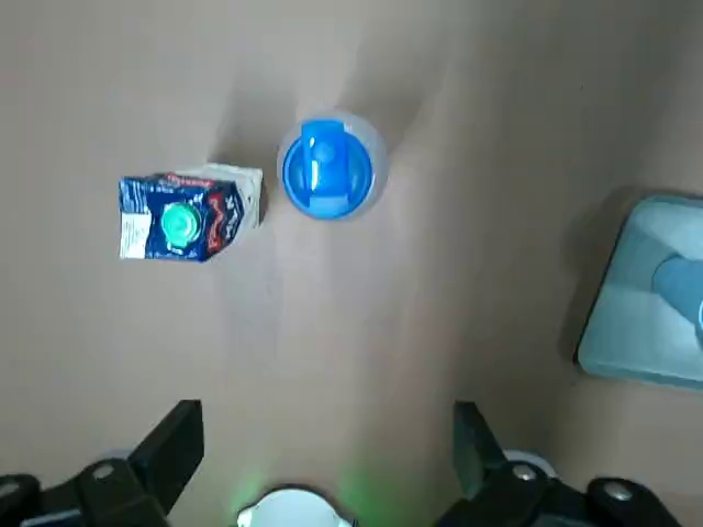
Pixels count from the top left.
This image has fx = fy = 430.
- In this image, is the green cap narrower than 5 cm?
- Yep.
